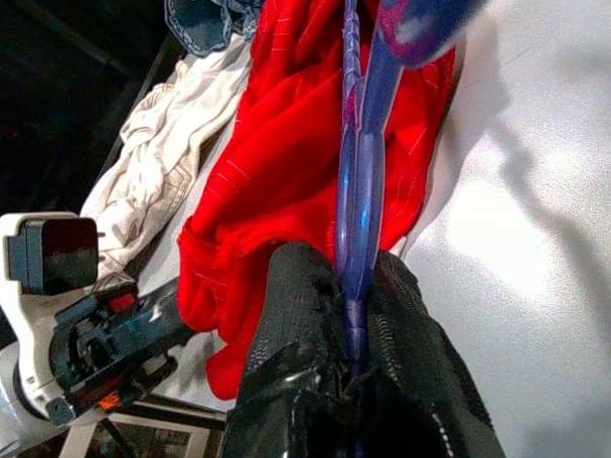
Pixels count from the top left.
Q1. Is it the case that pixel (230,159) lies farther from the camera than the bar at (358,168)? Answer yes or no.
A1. Yes.

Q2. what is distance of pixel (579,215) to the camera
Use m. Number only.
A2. 0.132

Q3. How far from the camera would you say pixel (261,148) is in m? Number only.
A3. 0.182

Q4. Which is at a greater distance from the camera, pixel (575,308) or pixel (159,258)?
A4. pixel (159,258)

